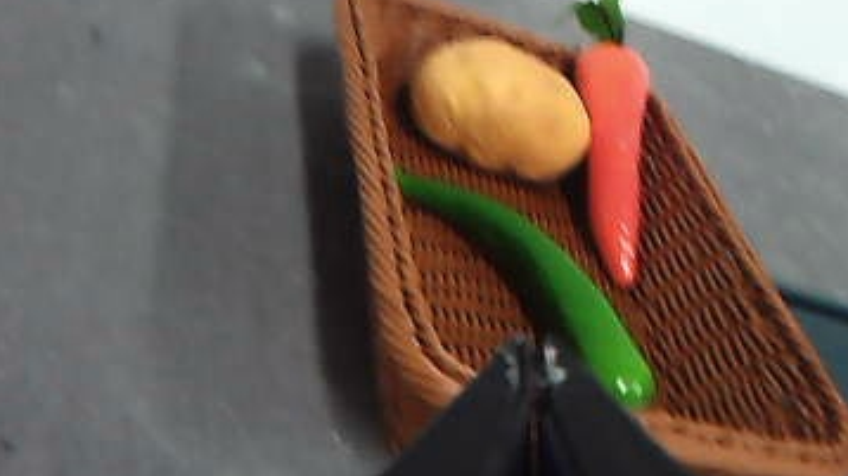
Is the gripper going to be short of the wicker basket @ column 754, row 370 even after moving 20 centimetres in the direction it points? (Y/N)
Y

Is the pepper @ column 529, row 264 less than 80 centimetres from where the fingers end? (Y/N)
Y

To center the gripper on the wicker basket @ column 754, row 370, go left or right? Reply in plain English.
Relative to the end effector, the wicker basket @ column 754, row 370 falls on the right.

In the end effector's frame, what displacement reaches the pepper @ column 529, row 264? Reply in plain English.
The TCP reaches the pepper @ column 529, row 264 after a tool-frame translation of 0.3 centimetres left, 12.7 centimetres down and 29.9 centimetres forward.

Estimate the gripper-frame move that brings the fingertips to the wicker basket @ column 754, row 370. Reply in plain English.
The TCP reaches the wicker basket @ column 754, row 370 after a tool-frame translation of 9.0 centimetres right, 16.7 centimetres down and 28.1 centimetres forward.

